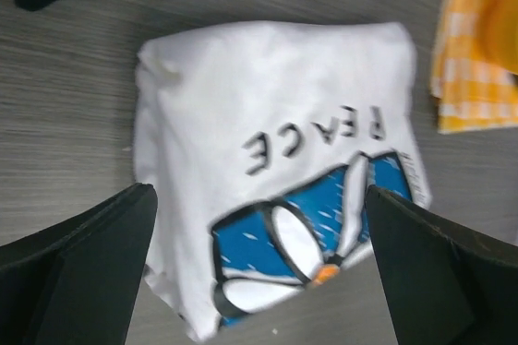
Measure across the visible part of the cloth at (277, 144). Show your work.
Physical span ≈ 19.3 cm
Endpoints: (264, 22), (293, 294)
Span in pixels = √((293 − 264)² + (294 − 22)²) = 274 px
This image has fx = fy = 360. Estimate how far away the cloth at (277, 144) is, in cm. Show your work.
Distance = focal length × physical span ÷ span in pixels = 360 × 19.3 ÷ 274 = 25.4 cm
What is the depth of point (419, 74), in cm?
39.5
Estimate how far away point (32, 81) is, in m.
0.211
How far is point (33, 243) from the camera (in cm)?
8.4
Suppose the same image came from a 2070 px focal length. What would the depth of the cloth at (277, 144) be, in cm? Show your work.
Distance = focal length × physical span ÷ span in pixels = 2070 × 19.3 ÷ 274 = 145.8 cm
